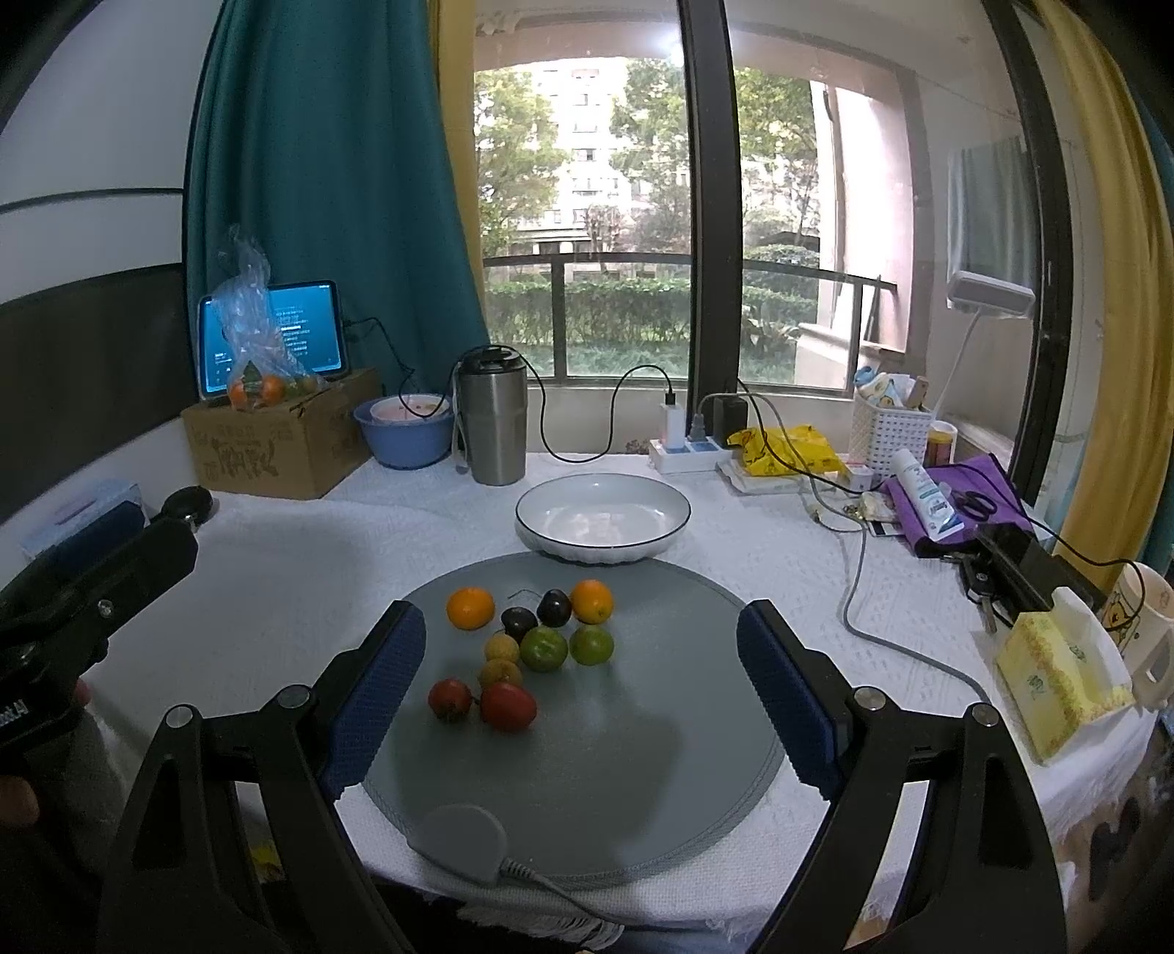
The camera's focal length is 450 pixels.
(1) Because of the purple pouch at (915, 525), which side of the frame is the risky lane, left or right?
[A] left
[B] right
Solution: [B] right
(2) Suppose two grippers wait at opposite side edges of the image. Which one, right or left, has the longer reach to the blue bowl at (406, 435)?
[A] right
[B] left
Solution: [A] right
(3) A person stands opposite the camera, facing it. Is 'reach right from the steel tumbler at (494, 414)' the right advice for getting the purple pouch at (915, 525)?
[A] yes
[B] no
Solution: [B] no
(4) Sliding the camera sideways to centre the cardboard box at (279, 442), which way should it move, right or left?
[A] right
[B] left
Solution: [B] left
(5) Which side edge of the image is the cardboard box at (279, 442) not close to, left or right?
[A] right
[B] left
Solution: [A] right
